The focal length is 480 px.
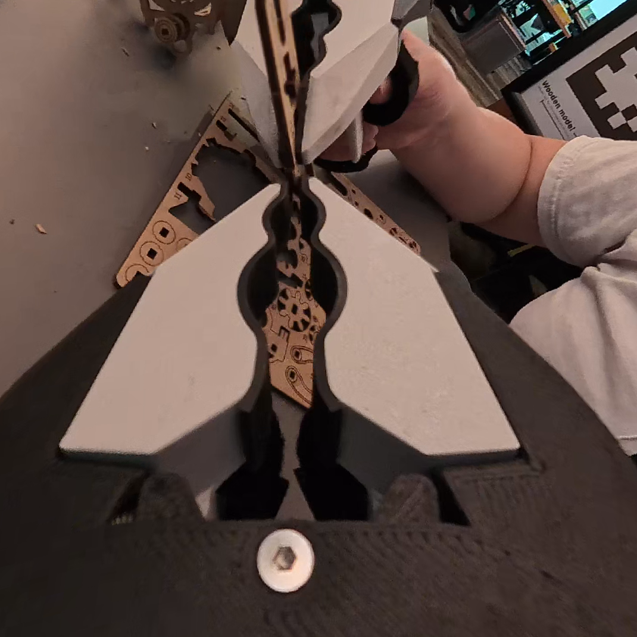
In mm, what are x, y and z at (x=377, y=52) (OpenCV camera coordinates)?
(20, -91, 149)

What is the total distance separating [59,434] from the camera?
2.76 inches

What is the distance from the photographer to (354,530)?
0.058 metres

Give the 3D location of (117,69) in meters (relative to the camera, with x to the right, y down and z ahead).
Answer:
(-0.094, -0.117, 0.203)

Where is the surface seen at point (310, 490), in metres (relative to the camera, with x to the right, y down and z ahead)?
(-0.004, 0.067, 0.215)

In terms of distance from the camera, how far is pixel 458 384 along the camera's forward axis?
0.255ft

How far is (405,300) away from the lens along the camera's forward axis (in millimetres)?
91

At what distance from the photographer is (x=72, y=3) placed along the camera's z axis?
19.4cm

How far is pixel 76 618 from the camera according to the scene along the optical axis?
0.170 feet

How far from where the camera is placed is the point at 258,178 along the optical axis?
0.253 metres

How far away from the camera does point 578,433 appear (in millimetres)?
72

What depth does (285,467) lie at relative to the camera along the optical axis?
0.688ft

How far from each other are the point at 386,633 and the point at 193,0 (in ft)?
0.845
